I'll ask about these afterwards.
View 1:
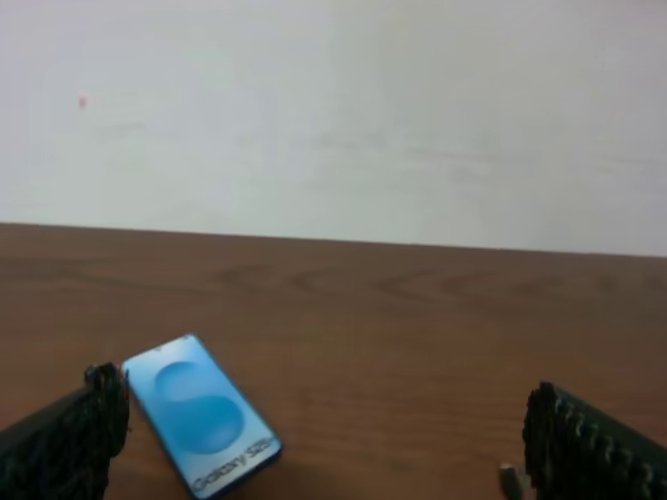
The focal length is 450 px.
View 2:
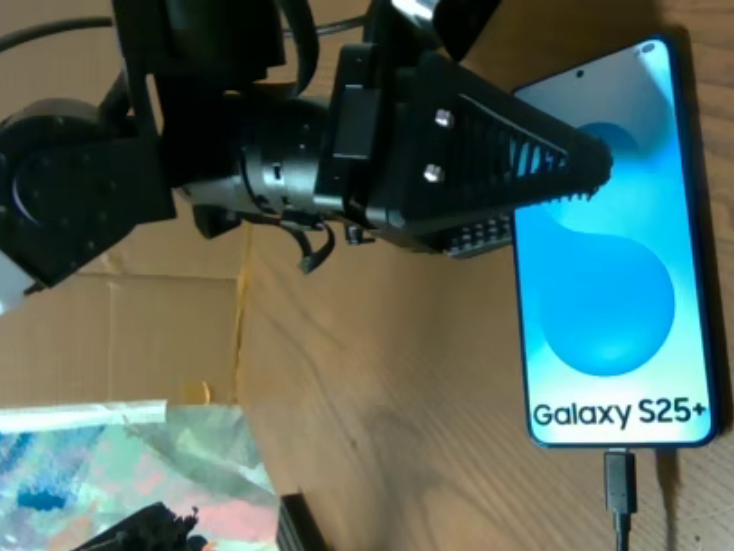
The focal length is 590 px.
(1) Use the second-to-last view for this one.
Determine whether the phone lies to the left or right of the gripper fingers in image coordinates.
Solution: Left.
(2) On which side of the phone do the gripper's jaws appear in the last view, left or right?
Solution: Left.
